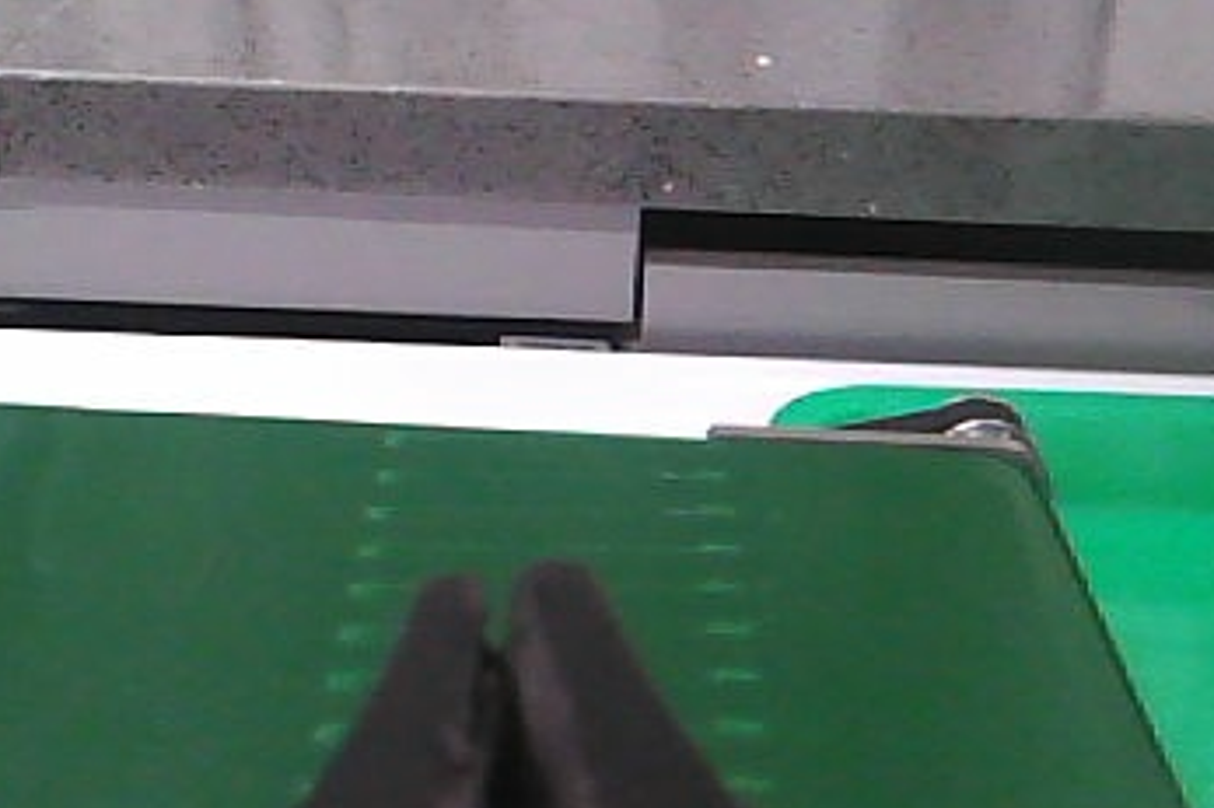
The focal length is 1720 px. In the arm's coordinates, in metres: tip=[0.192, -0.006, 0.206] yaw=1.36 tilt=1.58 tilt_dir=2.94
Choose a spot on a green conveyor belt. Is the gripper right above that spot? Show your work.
Green conveyor belt: pixel (96, 627)
Spot straight below the gripper: below the image
Offset right in the image ≈ -0.085 m
Offset up in the image ≈ 0.190 m
Image right, in the arm's axes = (cos(yaw), sin(yaw)) = (cos(1.36), sin(1.36)) = (0.209, 0.978)
Image up, in the arm's axes = (-sin(yaw), cos(yaw)) = (-0.978, 0.209)
Move = offset right * image right + offset up * image up = -0.085 * (0.209, 0.978) + 0.190 * (-0.978, 0.209) = (-0.204, -0.043) m
Goal = tip + move = (0.192, -0.006) + (-0.204, -0.043) = (-0.012, -0.049) m
Length of the move = sqrt((-0.204)^2 + (-0.043)^2) = 0.208 m
Lined up (within 0.02 m)? 0.208 >= 0.02, so no
